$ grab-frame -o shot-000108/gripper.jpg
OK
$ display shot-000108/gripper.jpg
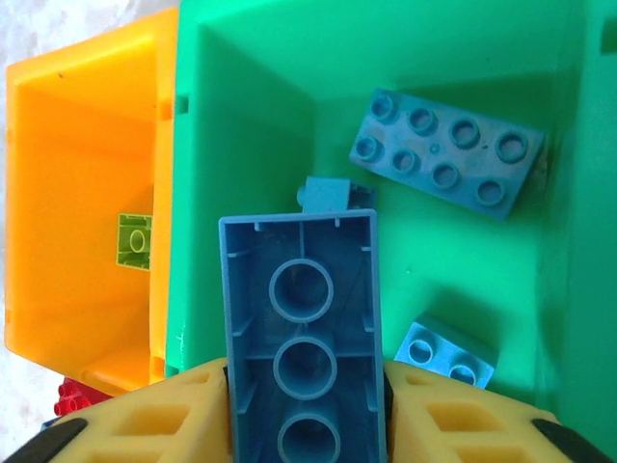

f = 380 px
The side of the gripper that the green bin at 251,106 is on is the left.
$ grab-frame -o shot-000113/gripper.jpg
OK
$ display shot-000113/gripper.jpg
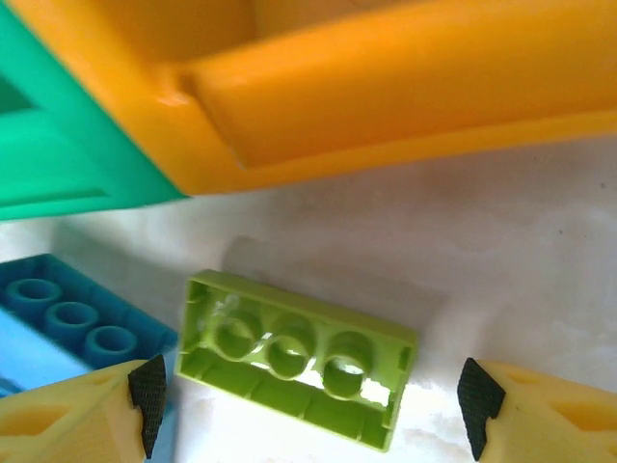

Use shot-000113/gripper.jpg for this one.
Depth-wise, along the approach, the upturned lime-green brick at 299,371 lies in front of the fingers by 1cm.
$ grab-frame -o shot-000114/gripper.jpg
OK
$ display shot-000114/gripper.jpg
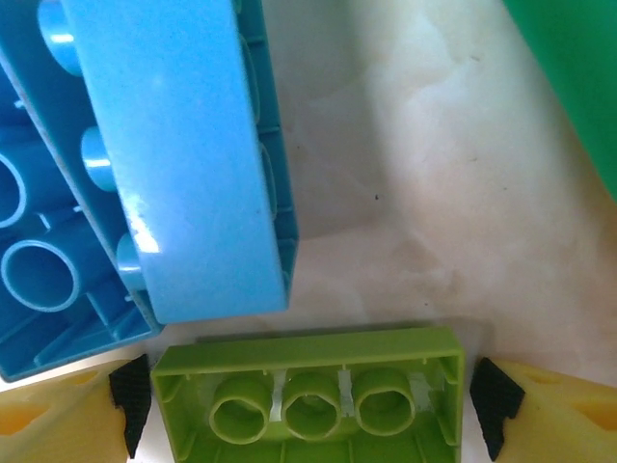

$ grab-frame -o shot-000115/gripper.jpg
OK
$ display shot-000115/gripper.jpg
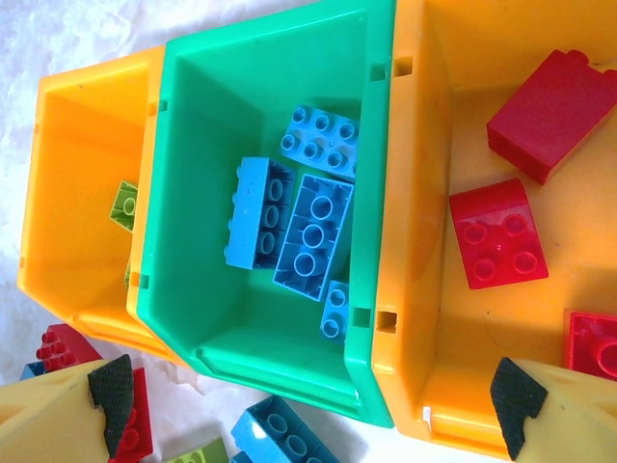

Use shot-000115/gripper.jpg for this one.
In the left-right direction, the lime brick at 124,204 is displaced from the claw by 14cm to the left.
